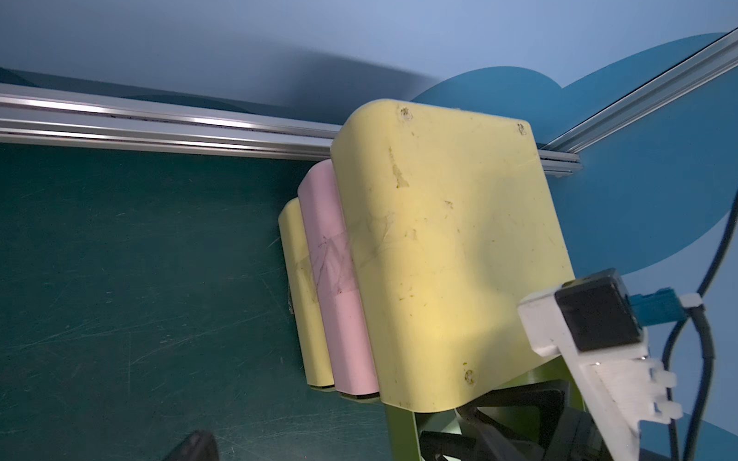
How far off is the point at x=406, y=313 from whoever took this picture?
198 mm

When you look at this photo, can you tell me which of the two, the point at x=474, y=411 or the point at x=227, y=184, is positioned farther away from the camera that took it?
The point at x=227, y=184

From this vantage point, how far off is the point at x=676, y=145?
554 mm

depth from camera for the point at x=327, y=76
362 mm

